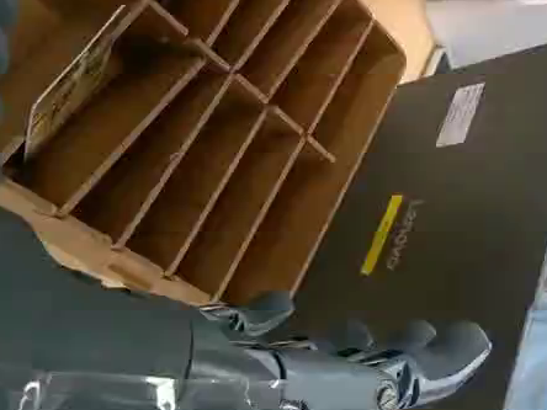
What's the range from the camera to pixel (471, 298)? No need to be exact.
32 cm

Compute the depth difference, pixel (255, 116) minus pixel (25, 120). No need to be exact.
5 cm

Find the distance between pixel (505, 113) and the camera. No need to be exact.
39 cm

What is the distance between the camera and pixel (542, 68)? No need to be exact.
38 cm

